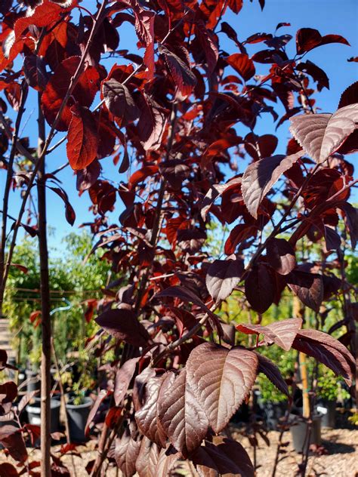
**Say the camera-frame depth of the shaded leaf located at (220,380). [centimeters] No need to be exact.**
59 cm

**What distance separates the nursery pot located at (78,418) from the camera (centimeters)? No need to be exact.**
320 cm

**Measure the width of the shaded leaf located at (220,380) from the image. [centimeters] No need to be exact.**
7 cm

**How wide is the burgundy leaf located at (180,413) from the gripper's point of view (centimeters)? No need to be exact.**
5 cm

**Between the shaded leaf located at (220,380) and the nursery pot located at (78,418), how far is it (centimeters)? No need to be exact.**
280 cm

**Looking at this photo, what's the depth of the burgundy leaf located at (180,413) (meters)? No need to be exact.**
0.63 m

